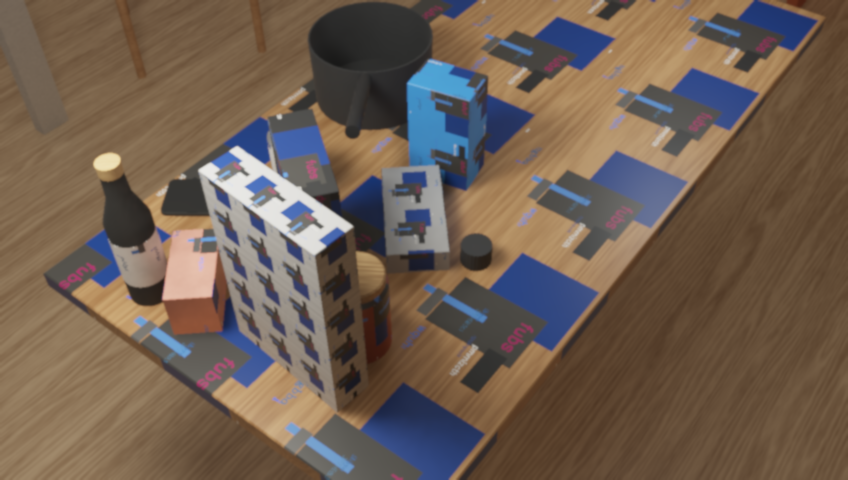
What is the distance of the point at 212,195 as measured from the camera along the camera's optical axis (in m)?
0.974

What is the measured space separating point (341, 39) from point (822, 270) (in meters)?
1.374

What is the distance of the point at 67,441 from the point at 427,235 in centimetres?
109.5

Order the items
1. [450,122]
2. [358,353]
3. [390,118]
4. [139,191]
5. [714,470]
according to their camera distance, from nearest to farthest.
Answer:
[358,353] → [450,122] → [390,118] → [714,470] → [139,191]

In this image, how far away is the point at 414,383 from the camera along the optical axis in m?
1.109

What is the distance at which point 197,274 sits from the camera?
3.741 feet

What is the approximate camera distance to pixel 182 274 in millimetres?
1141

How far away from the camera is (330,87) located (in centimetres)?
140.9

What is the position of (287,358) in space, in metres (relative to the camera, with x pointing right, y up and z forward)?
(-0.167, -0.145, 1.096)

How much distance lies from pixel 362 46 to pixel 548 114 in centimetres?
34.7

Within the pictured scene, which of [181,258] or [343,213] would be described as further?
[343,213]

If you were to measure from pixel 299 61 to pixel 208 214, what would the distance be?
5.272 feet

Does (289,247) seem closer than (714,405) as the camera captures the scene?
Yes

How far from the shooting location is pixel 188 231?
1193 millimetres

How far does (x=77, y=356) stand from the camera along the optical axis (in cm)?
204.3

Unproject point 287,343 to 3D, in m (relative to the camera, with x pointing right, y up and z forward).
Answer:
(-0.163, -0.123, 1.067)

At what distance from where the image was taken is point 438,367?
3.690 ft
